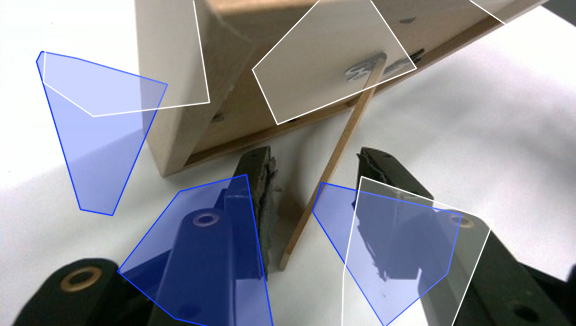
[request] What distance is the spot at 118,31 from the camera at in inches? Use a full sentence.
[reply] Relative to the camera, the spot at 118,31 sits at a depth of 7in.
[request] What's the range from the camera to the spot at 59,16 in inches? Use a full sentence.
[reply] Judging by eye, the spot at 59,16 is 7in from the camera.
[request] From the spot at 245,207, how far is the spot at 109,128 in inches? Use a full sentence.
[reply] The vector from the spot at 245,207 to the spot at 109,128 has a length of 4in.
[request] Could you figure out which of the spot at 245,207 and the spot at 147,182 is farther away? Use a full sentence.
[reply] Comparing the spot at 147,182 and the spot at 245,207, the more distant object is the spot at 147,182.
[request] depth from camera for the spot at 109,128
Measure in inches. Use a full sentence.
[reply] The camera depth at the spot at 109,128 is 6in.
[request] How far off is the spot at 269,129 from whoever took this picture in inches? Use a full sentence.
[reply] The distance from the camera to the spot at 269,129 is 6in.
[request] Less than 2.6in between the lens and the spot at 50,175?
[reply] no
